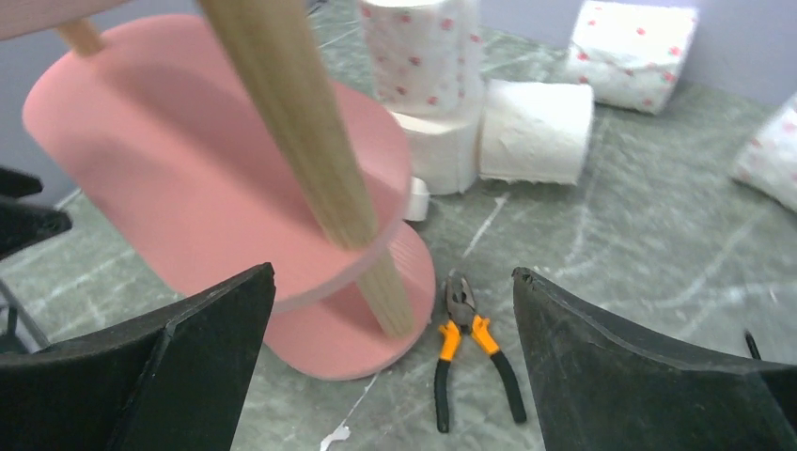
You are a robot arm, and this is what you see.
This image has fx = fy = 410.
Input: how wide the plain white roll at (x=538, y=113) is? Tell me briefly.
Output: Close to 4.0 inches.
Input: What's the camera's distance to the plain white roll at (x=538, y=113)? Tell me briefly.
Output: The plain white roll at (x=538, y=113) sits about 15.7 inches away.
